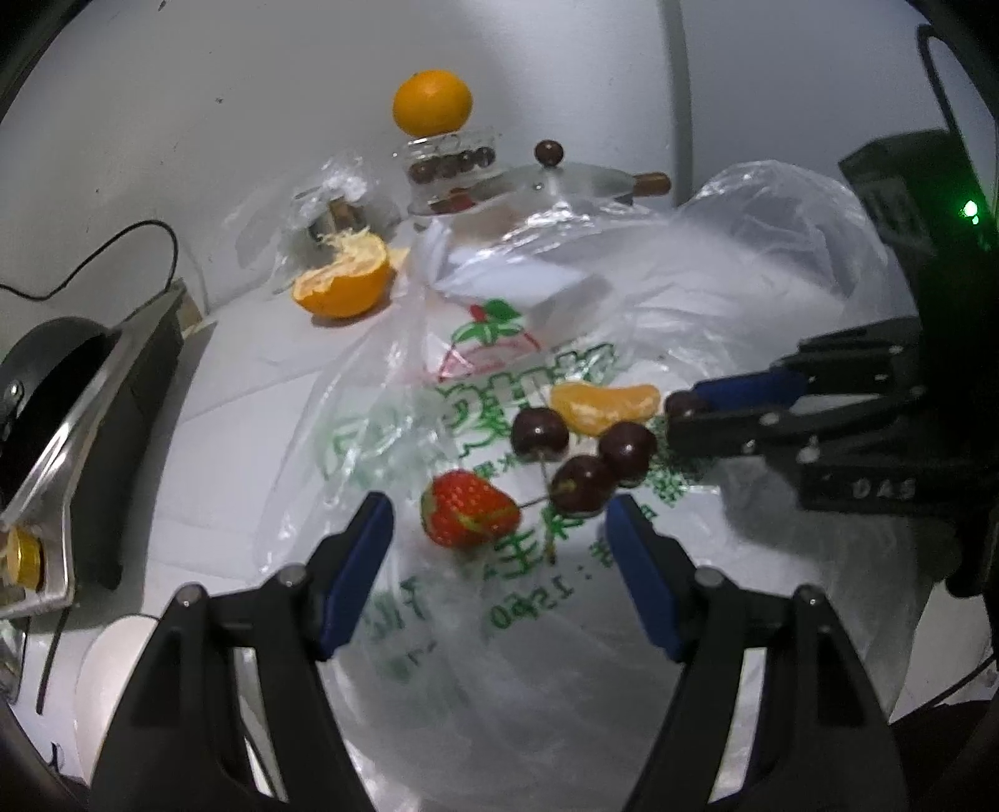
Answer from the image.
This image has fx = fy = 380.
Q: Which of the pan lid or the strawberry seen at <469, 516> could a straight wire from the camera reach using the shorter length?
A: the strawberry
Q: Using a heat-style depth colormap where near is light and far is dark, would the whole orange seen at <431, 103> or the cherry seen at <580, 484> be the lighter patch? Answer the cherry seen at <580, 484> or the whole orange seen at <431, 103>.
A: the cherry
